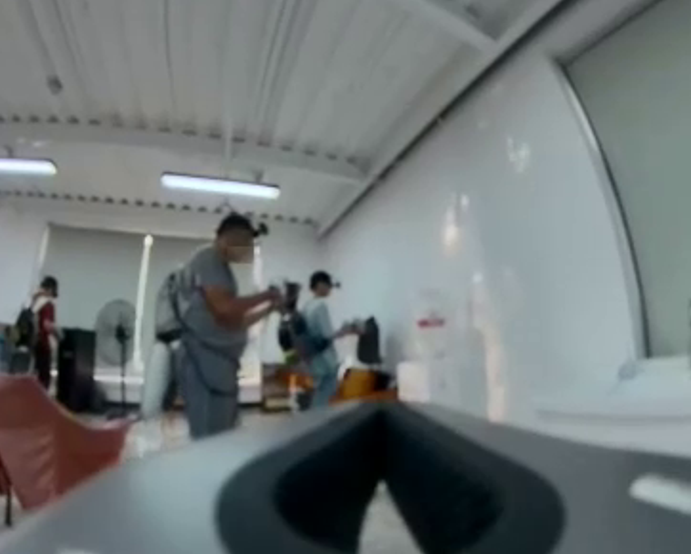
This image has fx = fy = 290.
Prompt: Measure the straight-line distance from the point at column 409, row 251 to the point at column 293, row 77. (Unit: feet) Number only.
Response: 5.7

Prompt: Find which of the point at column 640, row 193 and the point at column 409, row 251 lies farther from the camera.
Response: point at column 409, row 251

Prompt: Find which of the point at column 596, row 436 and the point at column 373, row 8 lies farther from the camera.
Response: point at column 373, row 8

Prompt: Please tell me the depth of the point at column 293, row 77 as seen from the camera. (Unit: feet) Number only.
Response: 6.2

